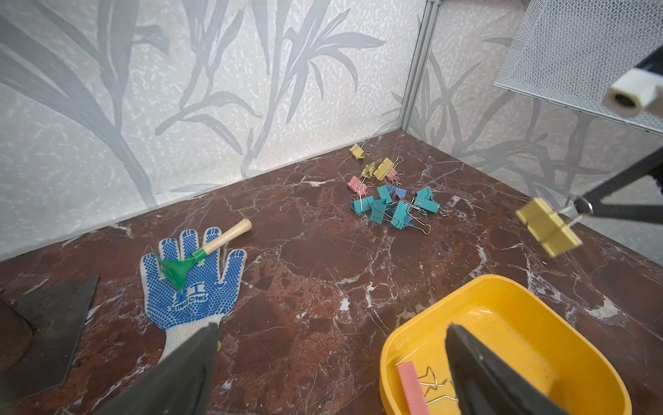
How much reach is still needed along the approach axis to get level with the yellow clip seen at (x=549, y=229)? Answer in a sentence. Answer: The remaining forward travel before the fingers are even with the yellow clip seen at (x=549, y=229) is 12.5 cm.
Tell me whether the yellow clip seen at (x=549, y=229) is left or right of the end effector. Answer in a sentence. Answer: Relative to my fingers, the yellow clip seen at (x=549, y=229) is on my right.
